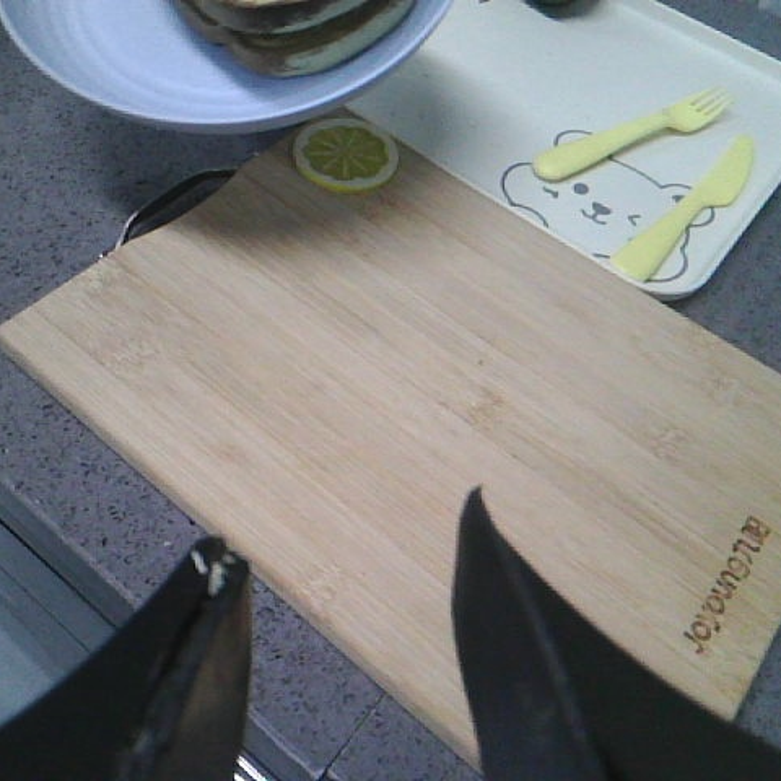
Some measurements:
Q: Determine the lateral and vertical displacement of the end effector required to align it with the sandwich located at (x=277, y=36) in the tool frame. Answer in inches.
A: Aligning the claw with the sandwich located at (x=277, y=36) in the gripper's frame takes 1.2 in left and 3.4 in up.
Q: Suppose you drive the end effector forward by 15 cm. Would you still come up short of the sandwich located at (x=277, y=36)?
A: Yes
